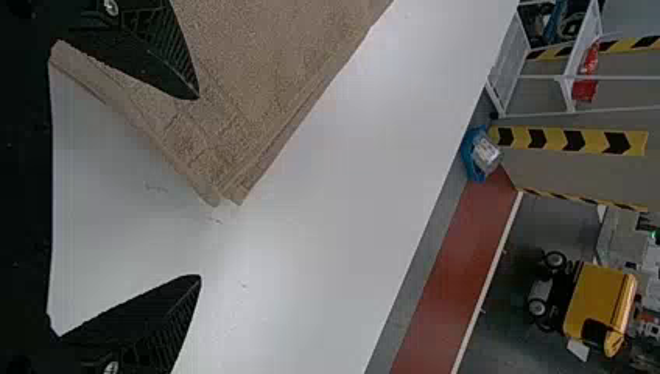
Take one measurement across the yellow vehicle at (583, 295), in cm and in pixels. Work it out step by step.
Physical span ≈ 72.3 cm
Edge pixels: (570, 337), (594, 265)
Apparent span = √((594 - 570)² + (337 - 265)²) = 76 px
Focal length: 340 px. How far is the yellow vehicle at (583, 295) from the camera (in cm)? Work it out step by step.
Depth = focal length · physical span / apparent span = 340 · 72.3 / 76 = 323.4 cm
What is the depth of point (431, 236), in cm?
200.3
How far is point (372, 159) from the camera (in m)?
0.370
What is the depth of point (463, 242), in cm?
228.2
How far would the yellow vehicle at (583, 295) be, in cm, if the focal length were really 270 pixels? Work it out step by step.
Depth = focal length · physical span / apparent span = 270 · 72.3 / 76 = 256.9 cm
